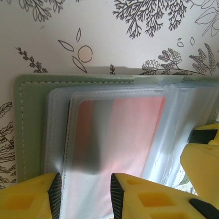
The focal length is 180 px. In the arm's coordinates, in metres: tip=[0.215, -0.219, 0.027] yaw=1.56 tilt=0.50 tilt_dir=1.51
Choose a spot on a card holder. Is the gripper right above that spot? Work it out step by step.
Card holder: pixel (27, 127)
Spot straight below the gripper: (78, 168)
Offset right in the image ≈ -0.021 m
Offset up in the image ≈ 0.032 m
Image right, in the arm's axes = (cos(yaw), sin(yaw)) = (cos(1.56), sin(1.56)) = (0.011, 1.000)
Image up, in the arm's axes = (-sin(yaw), cos(yaw)) = (-1.000, 0.011)
Move = offset right × image right + offset up × image up = -0.021 × (0.011, 1.000) + 0.032 × (-1.000, 0.011) = (-0.032, -0.021) m
Target = tip + move = (0.215, -0.219) + (-0.032, -0.021) = (0.183, -0.240) m
Length of the move = √((-0.032)² + (-0.021)²) = 0.038 m
Lined up (within 0.02 m)? 0.038 ≥ 0.02, so no
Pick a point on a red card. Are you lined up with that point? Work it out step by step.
Red card: pixel (134, 127)
Spot straight below the gripper: (78, 168)
Offset right in the image ≈ 0.037 m
Offset up in the image ≈ 0.015 m
Image right, in the arm's axes = (cos(yaw), sin(yaw)) = (cos(1.56), sin(1.56)) = (0.011, 1.000)
Image up, in the arm's axes = (-sin(yaw), cos(yaw)) = (-1.000, 0.011)
Move = offset right × image right + offset up × image up = 0.037 × (0.011, 1.000) + 0.015 × (-1.000, 0.011) = (-0.015, 0.037) m
Target = tip + move = (0.215, -0.219) + (-0.015, 0.037) = (0.200, -0.182) m
Length of the move = √((-0.015)² + 0.037²) = 0.040 m
Lined up (within 0.02 m)? 0.040 ≥ 0.02, so no
